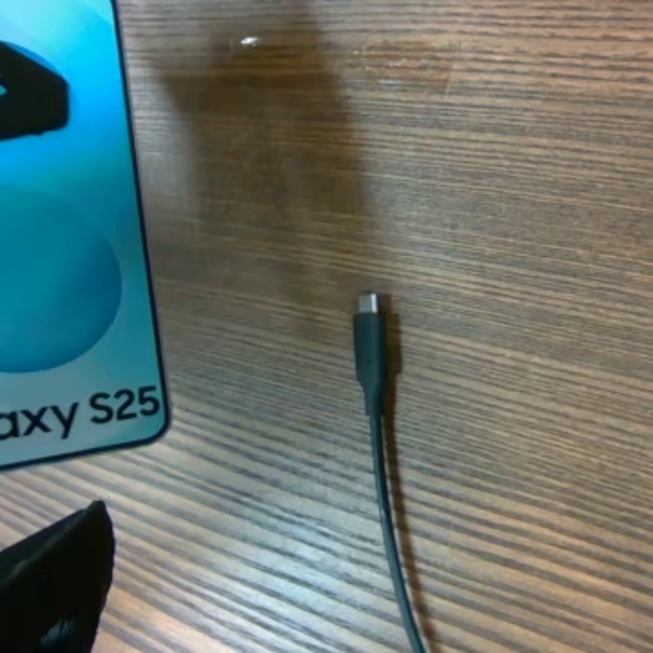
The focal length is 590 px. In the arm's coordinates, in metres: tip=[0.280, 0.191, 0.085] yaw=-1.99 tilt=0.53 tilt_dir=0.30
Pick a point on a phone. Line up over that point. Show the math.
Phone: at (6, 309)
Going straight down, the gripper lands at: (509, 425)
Offset right in the image ≈ -0.119 m
Offset up in the image ≈ 0.036 m
Image right, in the arm's axes = (cos(yaw), sin(yaw)) = (cos(-1.99), sin(-1.99)) = (-0.407, -0.913)
Image up, in the arm's axes = (-sin(yaw), cos(yaw)) = (0.913, -0.407)
Move = offset right · image right + offset up · image up = -0.119 · (-0.407, -0.913) + 0.036 · (0.913, -0.407) = (0.081, 0.094) m
New position = tip + move = (0.280, 0.191) + (0.081, 0.094) = (0.361, 0.285) m
Distance to move = √(0.081² + 0.094²) = 0.124 m
Lined up before moving (within 0.02 m)? 0.124 ≥ 0.02, so no
